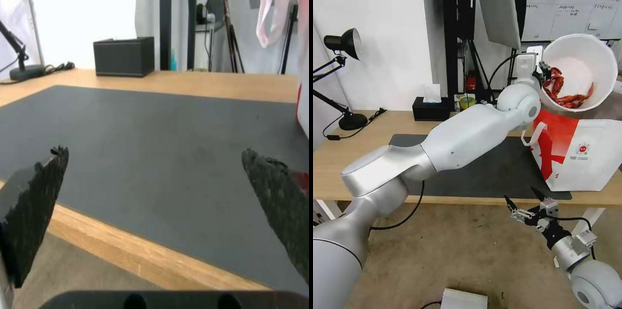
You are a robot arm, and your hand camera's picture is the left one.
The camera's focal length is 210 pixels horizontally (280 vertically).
Which is further off, the spot at pixel (131, 63) or the dark mat @ (154, 138)? Answer: The spot at pixel (131, 63) is farther.
From where the camera is, is the spot at pixel (213, 81) the more distant one compared to the spot at pixel (186, 67)? (yes/no) Answer: No.
Where along the depth axis is the spot at pixel (280, 257), counting from the camera? Answer: It's roughly 191mm from the lens.
depth from camera for the spot at pixel (52, 256) Answer: About 1166mm from the camera.
Determine whether the spot at pixel (112, 270) or the spot at pixel (74, 216) is closer to the camera. Answer: The nearer one is the spot at pixel (74, 216).
Please determine how far apart the spot at pixel (52, 256) and the dark mat @ (154, 138) are. Answer: 1100mm
Kindly provide the distance between the spot at pixel (131, 63) and the spot at pixel (280, 257). Answer: Roughly 666mm.
